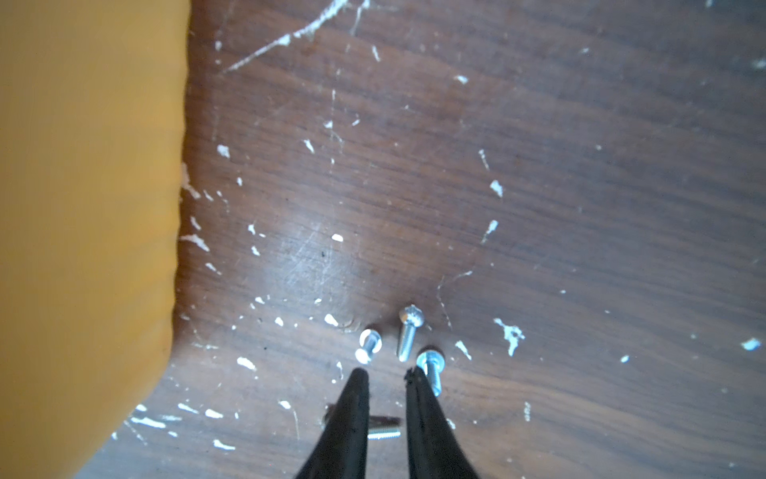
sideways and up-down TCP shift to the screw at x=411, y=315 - Right 10 mm; up 15 mm.
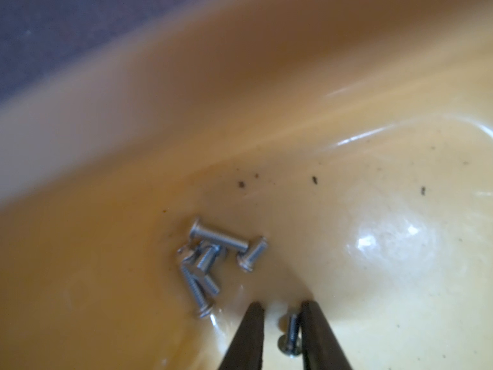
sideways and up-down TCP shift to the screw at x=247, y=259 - Left 12 mm; up 28 mm.
